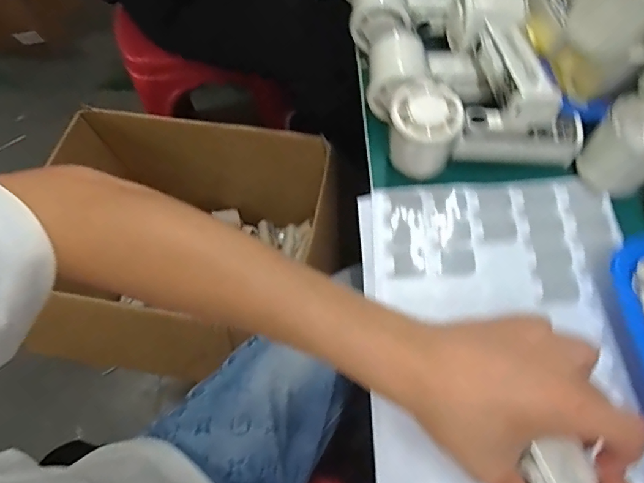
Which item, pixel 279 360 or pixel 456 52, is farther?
pixel 279 360

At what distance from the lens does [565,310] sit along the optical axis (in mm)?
316

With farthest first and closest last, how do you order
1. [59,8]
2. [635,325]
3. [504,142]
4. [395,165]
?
[59,8] → [395,165] → [504,142] → [635,325]

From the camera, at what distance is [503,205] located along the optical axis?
1.186 feet

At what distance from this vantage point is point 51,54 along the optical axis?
1702 millimetres

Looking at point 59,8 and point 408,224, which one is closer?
point 408,224

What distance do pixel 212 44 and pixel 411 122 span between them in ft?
2.147

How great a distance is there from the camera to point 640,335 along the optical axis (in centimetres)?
29.2

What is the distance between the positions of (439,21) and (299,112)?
66.7 cm

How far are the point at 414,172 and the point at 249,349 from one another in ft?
1.000

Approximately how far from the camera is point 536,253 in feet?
1.115

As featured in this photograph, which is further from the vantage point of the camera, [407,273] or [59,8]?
[59,8]

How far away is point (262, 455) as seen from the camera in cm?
48.3

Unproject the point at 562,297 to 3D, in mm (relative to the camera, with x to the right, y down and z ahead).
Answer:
(180, 42, 321)

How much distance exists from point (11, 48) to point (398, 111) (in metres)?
1.779

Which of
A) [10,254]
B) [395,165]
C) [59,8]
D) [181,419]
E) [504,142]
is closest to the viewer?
[10,254]

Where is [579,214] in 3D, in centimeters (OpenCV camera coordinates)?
(21.0, -2.2, 34.7)

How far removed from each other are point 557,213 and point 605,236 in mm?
39

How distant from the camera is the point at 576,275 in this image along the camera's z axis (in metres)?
0.326

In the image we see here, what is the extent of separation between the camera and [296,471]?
51.1cm

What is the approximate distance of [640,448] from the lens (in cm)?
21.4

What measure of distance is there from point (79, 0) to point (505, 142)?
66.81 inches

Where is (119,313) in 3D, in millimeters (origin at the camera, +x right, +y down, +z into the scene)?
(-310, 112, 741)
